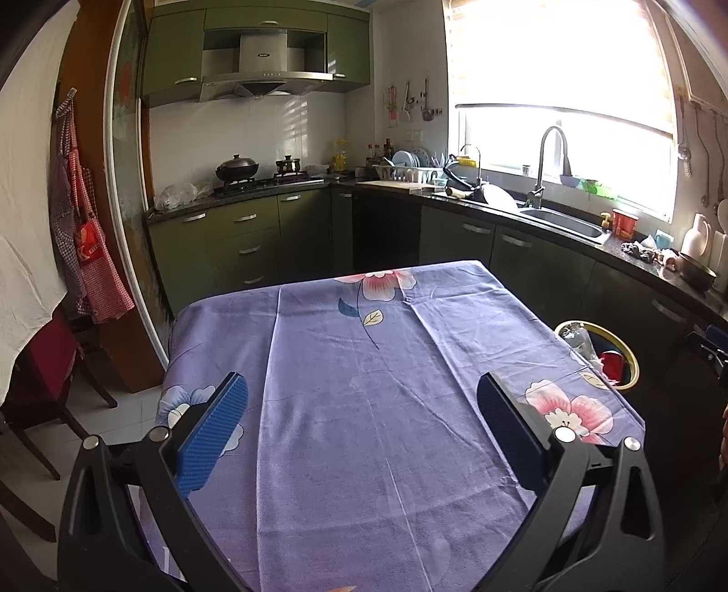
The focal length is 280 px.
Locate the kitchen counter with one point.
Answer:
[636, 264]

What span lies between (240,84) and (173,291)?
1501 millimetres

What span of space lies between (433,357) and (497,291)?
0.851 ft

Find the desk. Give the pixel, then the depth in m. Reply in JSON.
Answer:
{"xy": [364, 387], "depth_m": 0.343}

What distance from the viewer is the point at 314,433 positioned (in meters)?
0.279

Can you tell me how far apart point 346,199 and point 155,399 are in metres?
1.674

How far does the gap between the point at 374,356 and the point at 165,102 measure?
7.510 feet

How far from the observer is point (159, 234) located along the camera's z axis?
1.358 meters

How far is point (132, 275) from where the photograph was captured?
90.6 centimetres

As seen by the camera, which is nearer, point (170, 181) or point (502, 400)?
point (502, 400)

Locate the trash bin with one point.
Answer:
(630, 353)

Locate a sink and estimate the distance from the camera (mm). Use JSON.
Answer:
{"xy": [564, 221], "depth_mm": 991}

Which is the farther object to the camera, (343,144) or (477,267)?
(343,144)

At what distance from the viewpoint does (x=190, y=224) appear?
57.49 inches

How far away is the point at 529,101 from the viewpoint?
3.535 ft

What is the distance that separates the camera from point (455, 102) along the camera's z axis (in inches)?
57.05

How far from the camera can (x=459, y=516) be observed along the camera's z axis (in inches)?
7.37

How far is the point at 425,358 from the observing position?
1.273ft

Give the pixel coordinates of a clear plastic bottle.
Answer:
[578, 339]

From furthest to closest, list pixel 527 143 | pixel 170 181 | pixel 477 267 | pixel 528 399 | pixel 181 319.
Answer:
pixel 170 181, pixel 527 143, pixel 477 267, pixel 181 319, pixel 528 399

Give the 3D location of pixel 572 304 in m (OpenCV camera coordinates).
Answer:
(0.714, 0.019, 0.756)

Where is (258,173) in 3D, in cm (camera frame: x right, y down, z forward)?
(-82.9, -100.9, 198.7)
